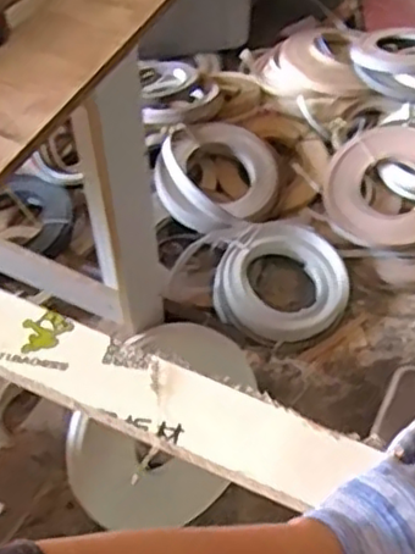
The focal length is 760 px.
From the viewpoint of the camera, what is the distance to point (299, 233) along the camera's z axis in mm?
1783

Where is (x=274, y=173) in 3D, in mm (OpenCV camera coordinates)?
(168, -260, 1912)

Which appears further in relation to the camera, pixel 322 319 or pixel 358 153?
pixel 358 153

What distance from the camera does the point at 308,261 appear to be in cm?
176.4

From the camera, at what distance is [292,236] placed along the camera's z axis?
1.788 metres

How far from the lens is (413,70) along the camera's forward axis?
6.736 ft

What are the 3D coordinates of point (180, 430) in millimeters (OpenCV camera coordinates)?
(-18, 105, 524)

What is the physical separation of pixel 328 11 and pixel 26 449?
1837mm

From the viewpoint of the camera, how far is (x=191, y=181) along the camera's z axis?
2.003 meters

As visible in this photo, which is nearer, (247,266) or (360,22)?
(247,266)

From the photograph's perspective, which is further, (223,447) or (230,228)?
(230,228)

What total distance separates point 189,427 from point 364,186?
4.924 ft

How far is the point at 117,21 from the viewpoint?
87.3cm

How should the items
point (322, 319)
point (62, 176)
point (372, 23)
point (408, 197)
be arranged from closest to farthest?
point (322, 319) → point (408, 197) → point (62, 176) → point (372, 23)

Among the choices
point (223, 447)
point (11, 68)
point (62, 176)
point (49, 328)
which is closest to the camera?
point (223, 447)

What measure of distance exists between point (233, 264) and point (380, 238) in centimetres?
36.6

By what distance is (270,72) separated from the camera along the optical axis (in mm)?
2285

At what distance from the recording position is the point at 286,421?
1.727 ft

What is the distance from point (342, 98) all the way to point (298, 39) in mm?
318

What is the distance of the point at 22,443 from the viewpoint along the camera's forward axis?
130.4 centimetres

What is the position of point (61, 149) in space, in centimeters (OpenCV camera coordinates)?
(-39.8, -35.1, 214.7)

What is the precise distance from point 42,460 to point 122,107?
1.997 feet

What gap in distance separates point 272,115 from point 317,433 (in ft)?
5.628
